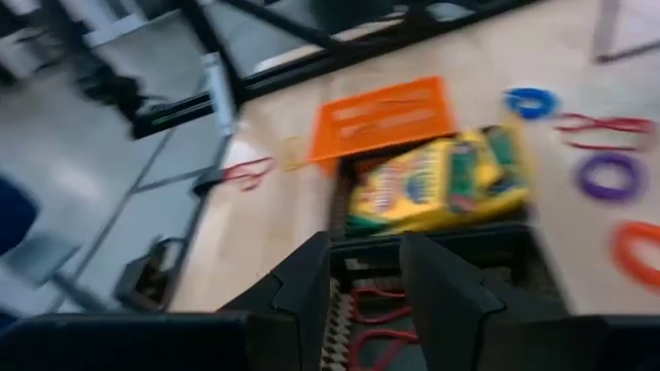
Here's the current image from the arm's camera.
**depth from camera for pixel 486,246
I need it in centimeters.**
roughly 23.6 centimeters

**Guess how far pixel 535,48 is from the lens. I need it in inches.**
roughly 17.9 inches

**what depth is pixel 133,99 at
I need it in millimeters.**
roughly 684 millimeters

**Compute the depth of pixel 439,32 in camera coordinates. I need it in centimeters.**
roughly 58.1 centimeters

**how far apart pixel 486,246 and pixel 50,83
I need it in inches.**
roughly 259.4 inches

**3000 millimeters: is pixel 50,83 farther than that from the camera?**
yes

